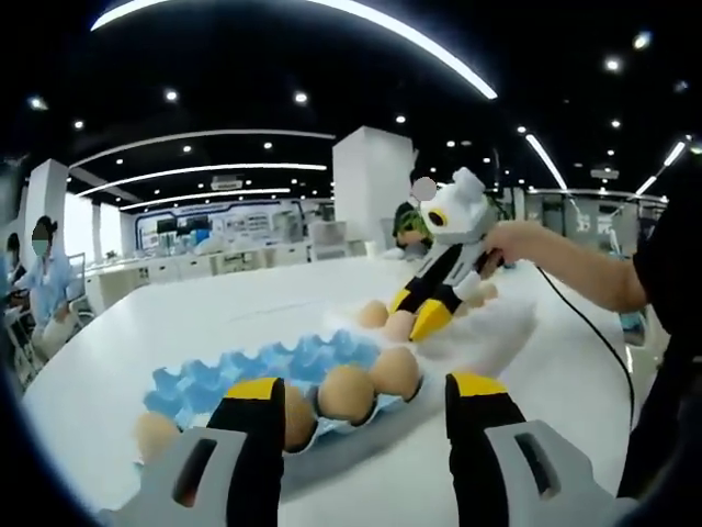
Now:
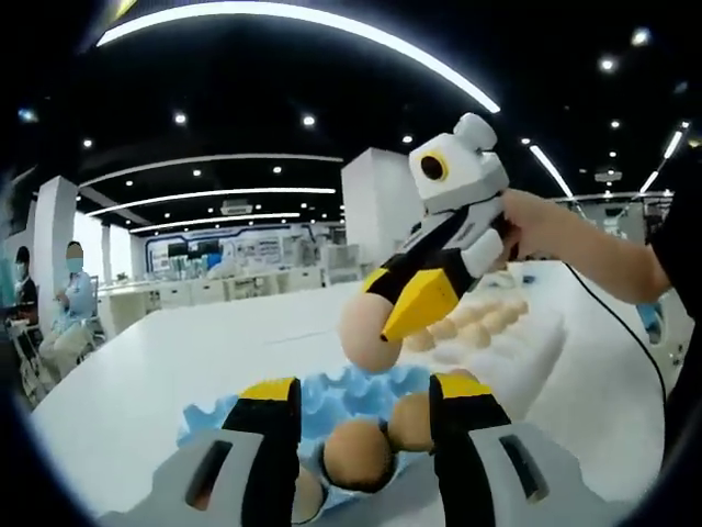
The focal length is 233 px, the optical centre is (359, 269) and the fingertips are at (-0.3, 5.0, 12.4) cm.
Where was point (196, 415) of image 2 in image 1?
[164, 377]
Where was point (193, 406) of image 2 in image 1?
[162, 370]
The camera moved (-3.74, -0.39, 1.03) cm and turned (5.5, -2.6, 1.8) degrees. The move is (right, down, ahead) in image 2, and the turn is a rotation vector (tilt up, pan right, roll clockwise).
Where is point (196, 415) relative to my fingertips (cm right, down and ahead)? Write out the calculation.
Same point in image 1: (164, 377)
Lens distortion: too large to triangulate
Estimated depth ~ 14.2 cm
Right of the camera ~ -14.9 cm
Down from the camera ~ 13.4 cm
Offset = (right, down, depth) - fingertips = (-14.9, 13.4, 14.2) - (-0.3, 5.0, 12.4) = (-14.6, 8.4, 1.8) cm
Between the fingers? no
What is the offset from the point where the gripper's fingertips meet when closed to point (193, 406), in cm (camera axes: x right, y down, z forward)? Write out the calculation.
Same point in image 1: (162, 370)
Lens distortion: too large to triangulate
Estimated depth ~ 14.9 cm
Right of the camera ~ -15.7 cm
Down from the camera ~ 13.0 cm
Offset = (right, down, depth) - fingertips = (-15.7, 13.0, 14.9) - (-0.3, 5.0, 12.4) = (-15.4, 8.0, 2.5) cm
Between the fingers? no
